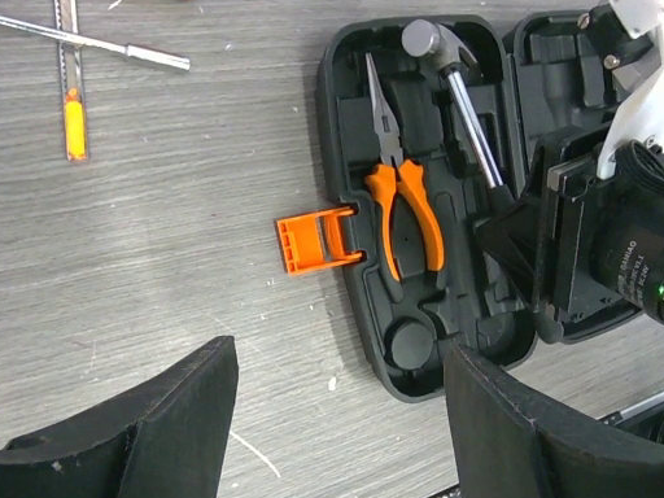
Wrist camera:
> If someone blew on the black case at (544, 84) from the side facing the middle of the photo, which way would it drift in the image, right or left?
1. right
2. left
1
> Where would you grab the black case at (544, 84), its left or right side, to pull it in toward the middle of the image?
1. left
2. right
1
